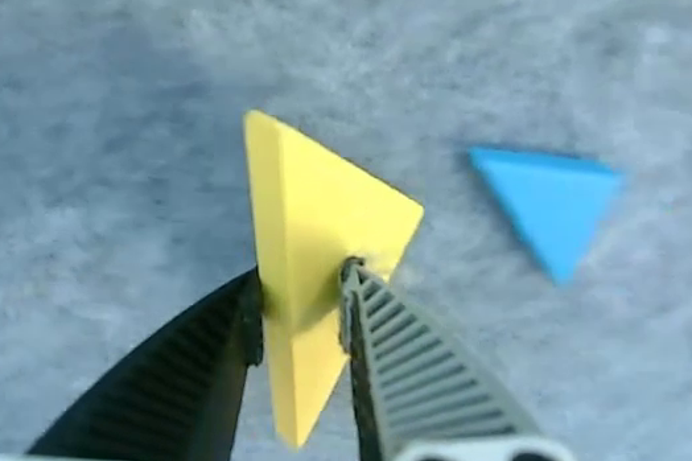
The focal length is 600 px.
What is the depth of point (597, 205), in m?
0.14
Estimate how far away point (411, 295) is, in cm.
15.9
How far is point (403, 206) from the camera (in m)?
0.14
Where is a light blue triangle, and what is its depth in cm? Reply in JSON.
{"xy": [548, 205], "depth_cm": 13.6}
